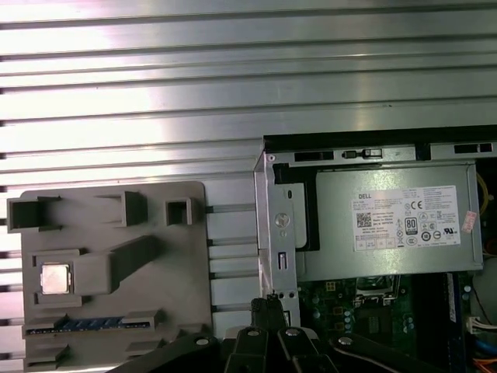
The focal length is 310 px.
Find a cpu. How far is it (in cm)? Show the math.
Position in the image: (53, 277)
Edge pixels: (55, 263), (55, 294)
Size in pixels = 294 - 263 = 31 px
Actual size ≈ 3.4 cm
Distance from the camera = focal length * actual size / size in pixels = 310 * 3.4 / 31 = 34.0 cm
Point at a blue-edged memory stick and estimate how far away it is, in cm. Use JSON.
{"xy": [93, 325], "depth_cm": 34.3}
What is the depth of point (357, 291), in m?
0.353
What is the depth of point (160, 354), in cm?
9.3
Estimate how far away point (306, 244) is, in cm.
20.5
